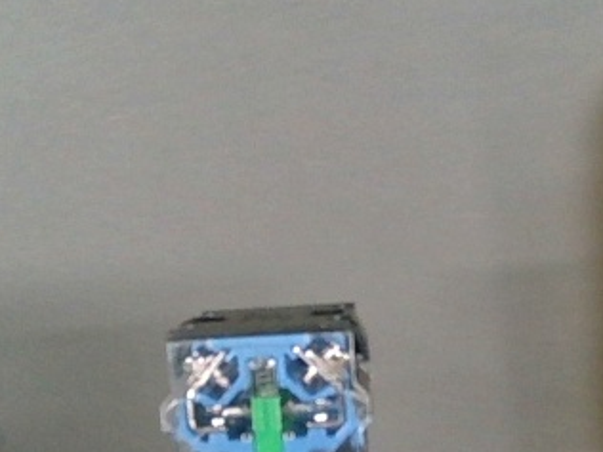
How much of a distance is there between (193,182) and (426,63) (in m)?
0.098

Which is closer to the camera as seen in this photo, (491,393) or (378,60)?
(378,60)

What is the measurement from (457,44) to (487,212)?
6.4cm

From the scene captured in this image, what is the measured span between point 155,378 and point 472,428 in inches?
5.27

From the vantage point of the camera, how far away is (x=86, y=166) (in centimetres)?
28.6

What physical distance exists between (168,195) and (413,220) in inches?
3.73

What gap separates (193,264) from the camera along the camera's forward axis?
292mm

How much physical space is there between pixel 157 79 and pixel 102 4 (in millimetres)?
32

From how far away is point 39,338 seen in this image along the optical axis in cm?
29.8

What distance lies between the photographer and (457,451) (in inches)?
12.02

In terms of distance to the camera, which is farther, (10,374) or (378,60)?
(10,374)

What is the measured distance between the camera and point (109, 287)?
29.4cm

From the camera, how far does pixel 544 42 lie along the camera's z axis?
0.276m

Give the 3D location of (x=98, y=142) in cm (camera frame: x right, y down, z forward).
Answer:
(-7.6, -3.1, 28.4)

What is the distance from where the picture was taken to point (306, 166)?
11.23 inches

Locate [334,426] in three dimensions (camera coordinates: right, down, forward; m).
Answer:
(0.006, 0.035, 0.127)

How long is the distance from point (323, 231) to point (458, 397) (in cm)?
9.0

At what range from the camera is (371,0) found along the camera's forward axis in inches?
10.79

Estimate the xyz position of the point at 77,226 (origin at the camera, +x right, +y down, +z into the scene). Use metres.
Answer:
(-0.087, 0.000, 0.290)

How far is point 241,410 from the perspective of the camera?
4.98 inches
